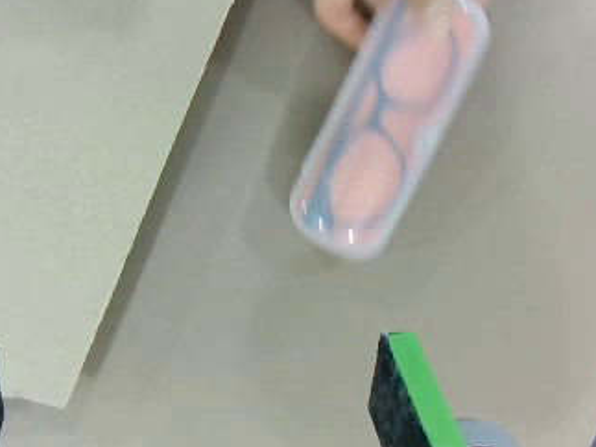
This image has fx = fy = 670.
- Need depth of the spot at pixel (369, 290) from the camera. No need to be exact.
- 40 cm
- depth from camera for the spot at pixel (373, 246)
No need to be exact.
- 36 cm
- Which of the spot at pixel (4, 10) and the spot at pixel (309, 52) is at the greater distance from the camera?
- The spot at pixel (309, 52)
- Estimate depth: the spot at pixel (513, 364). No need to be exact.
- 42 cm
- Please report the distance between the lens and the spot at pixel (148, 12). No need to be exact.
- 32 cm
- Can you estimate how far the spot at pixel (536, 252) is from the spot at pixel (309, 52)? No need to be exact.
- 19 cm
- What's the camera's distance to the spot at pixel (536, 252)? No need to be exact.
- 42 cm
